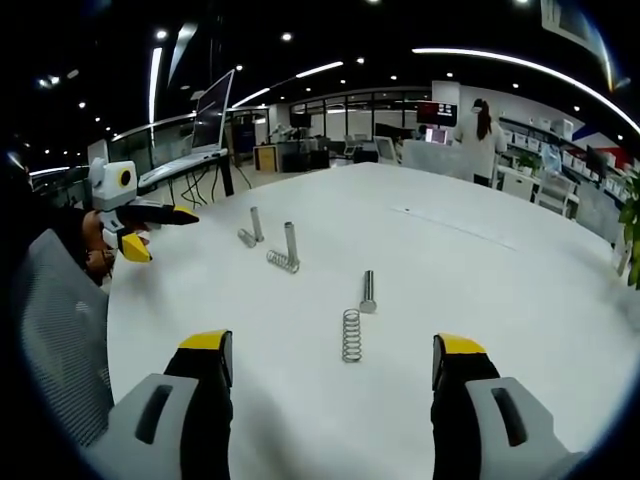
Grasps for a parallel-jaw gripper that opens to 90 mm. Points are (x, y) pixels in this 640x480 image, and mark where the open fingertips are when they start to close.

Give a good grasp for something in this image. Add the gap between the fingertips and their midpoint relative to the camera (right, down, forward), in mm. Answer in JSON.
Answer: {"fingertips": [[353, 290], [382, 291]], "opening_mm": 32, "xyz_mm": [44, 52, 229]}

